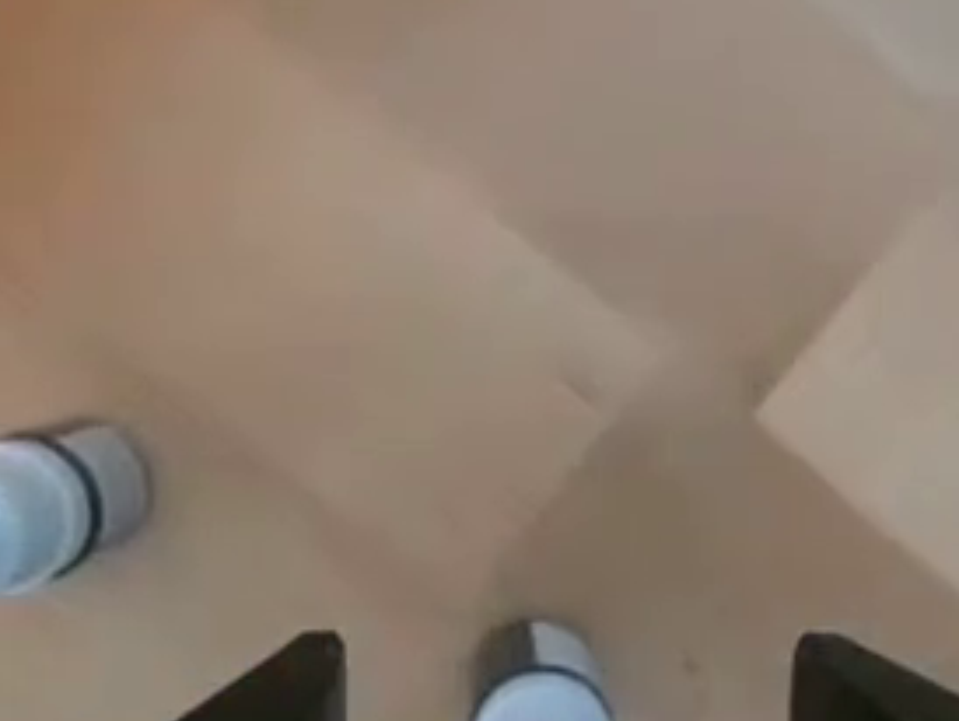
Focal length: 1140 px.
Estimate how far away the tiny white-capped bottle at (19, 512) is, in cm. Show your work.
Real size ≈ 1.8 cm
Endpoints: (5, 439), (34, 587)
Size in pixels = √((34 − 5)² + (587 − 439)²) = 151 px
Distance = focal length × real size ÷ size in pixels = 1140 × 1.8 ÷ 151 = 13.6 cm
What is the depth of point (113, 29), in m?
0.15
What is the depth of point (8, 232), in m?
0.16
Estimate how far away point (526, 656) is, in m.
0.16
